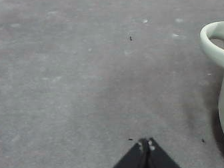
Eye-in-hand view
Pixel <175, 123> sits 317 mm from the camera.
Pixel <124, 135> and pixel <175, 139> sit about 52 mm from each other.
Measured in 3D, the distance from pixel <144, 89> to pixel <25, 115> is 142 mm.
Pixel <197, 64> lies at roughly 421 mm from the camera.
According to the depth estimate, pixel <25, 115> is 344 mm from the camera.
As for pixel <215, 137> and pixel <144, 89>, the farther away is pixel <144, 89>.
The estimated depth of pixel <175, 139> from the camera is 298 mm.
